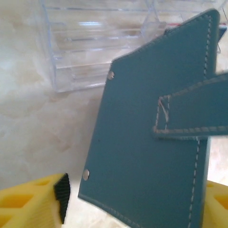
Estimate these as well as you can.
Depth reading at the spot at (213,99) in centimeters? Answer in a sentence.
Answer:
The distance from the camera to the spot at (213,99) is 6.4 cm.
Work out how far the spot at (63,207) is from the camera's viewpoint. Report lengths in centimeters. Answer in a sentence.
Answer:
Relative to the camera, the spot at (63,207) sits at a depth of 8.7 cm.
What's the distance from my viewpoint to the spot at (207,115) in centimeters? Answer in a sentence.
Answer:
From the viewpoint of this photo, the spot at (207,115) is 6.4 cm away.
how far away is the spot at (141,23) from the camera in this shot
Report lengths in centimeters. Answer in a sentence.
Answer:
Seen from the camera, the spot at (141,23) lies at a depth of 23.6 cm.
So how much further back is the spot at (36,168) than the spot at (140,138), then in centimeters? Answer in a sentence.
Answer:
The extra depth of the spot at (36,168) over the spot at (140,138) is 5.7 cm.
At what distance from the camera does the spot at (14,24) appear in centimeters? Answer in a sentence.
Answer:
The estimated depth of the spot at (14,24) from the camera is 18.2 cm.
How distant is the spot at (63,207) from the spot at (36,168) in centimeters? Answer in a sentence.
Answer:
A straight line from the spot at (36,168) to the spot at (63,207) would be 7.6 cm long.
